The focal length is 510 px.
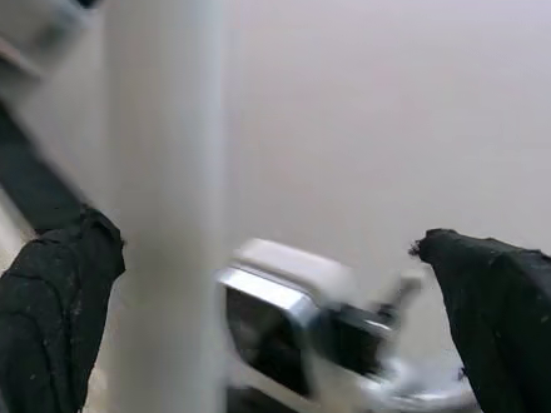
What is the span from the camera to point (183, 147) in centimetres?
10.2

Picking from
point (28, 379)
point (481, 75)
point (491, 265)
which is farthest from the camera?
point (481, 75)

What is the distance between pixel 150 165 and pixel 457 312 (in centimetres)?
6.4

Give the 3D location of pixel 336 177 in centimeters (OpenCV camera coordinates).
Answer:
(9.4, -4.7, 80.5)

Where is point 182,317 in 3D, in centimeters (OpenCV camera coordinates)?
(-2.0, 2.4, 10.9)

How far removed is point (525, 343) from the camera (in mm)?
77

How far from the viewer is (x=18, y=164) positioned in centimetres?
74.5

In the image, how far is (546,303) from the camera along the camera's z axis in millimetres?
73

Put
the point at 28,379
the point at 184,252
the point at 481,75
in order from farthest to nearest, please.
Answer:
the point at 481,75
the point at 184,252
the point at 28,379

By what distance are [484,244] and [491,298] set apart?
0.010 m

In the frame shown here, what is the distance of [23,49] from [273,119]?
484mm

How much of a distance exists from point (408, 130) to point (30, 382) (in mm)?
788

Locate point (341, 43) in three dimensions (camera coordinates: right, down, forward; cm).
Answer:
(10.9, -27.3, 84.2)

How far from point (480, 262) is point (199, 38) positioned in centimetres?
6.6

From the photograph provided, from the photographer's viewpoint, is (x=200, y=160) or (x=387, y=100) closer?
(x=200, y=160)

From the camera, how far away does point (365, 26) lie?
0.838 meters

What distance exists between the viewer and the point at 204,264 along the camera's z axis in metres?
0.109

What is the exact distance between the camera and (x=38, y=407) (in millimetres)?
64

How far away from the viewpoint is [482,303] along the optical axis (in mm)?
87

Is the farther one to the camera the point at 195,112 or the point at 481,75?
the point at 481,75

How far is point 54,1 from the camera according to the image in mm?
853

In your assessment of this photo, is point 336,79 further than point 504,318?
Yes
